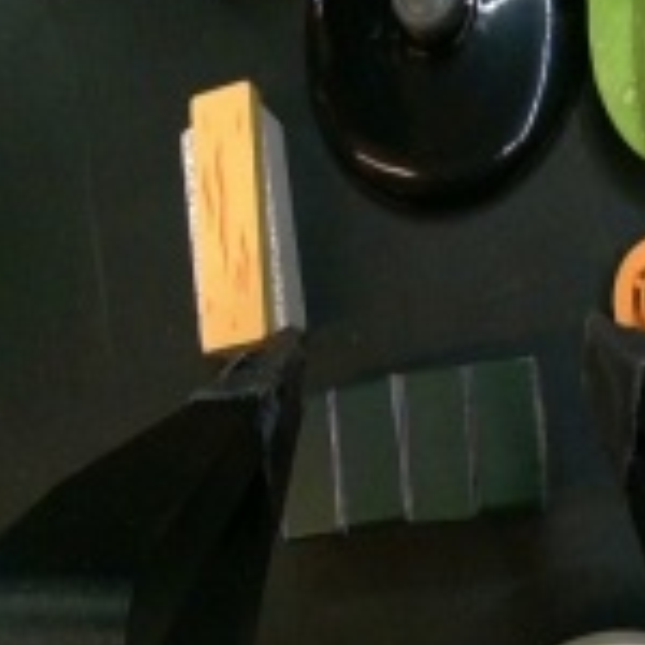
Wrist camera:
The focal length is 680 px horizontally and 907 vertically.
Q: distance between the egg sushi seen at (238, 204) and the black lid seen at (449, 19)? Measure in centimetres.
9.6 centimetres
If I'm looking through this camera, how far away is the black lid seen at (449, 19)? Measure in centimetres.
24.5 centimetres
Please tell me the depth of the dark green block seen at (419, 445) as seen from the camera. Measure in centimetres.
22.6 centimetres
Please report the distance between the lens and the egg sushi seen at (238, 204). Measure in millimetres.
267 millimetres
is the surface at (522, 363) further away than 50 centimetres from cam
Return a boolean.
false
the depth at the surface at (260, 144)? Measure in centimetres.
27.4 centimetres
